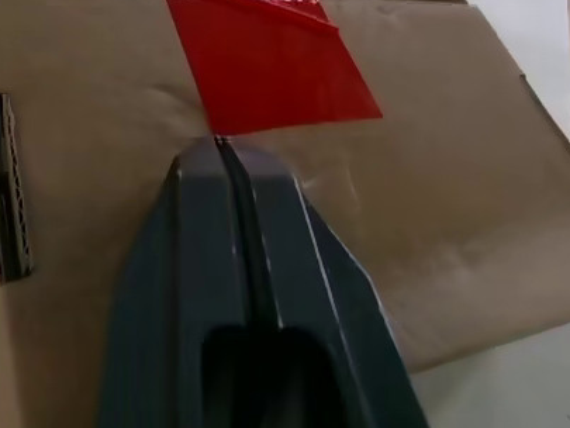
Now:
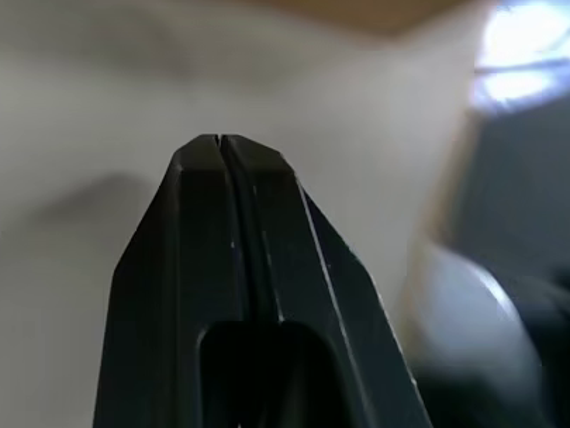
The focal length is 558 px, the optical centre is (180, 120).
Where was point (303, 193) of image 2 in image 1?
on the gripper
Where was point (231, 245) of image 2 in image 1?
on the gripper
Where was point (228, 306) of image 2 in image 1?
on the gripper
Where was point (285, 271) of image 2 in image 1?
on the gripper
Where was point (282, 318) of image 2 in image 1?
on the gripper
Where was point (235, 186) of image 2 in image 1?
on the gripper
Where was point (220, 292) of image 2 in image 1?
on the gripper
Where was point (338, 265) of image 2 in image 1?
on the gripper
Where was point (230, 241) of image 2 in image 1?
on the gripper
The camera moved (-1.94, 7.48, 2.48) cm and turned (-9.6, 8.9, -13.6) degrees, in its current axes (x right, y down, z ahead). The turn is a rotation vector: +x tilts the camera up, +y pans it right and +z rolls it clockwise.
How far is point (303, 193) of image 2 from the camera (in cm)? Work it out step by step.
Match in image 1: it moves with the camera, so can't triangulate
Estimated depth ≈ 7.7 cm
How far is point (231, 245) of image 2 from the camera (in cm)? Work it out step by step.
Match in image 1: it moves with the camera, so can't triangulate
Estimated depth ≈ 6.5 cm
